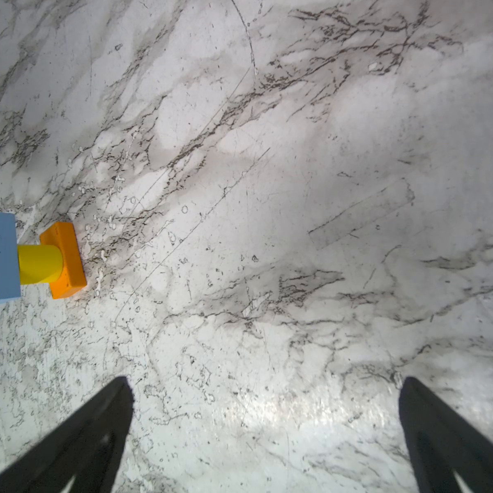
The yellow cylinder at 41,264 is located 220 mm from the end effector's fingertips.
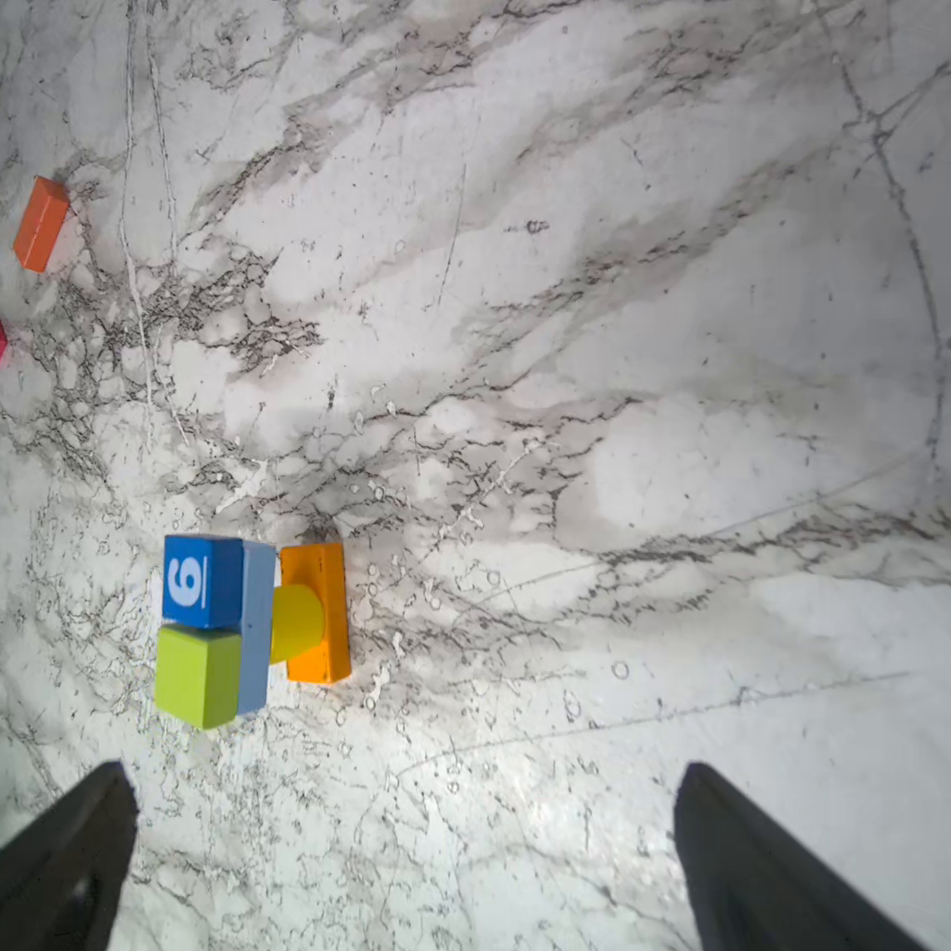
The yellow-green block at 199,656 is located 128 mm from the end effector's fingertips.
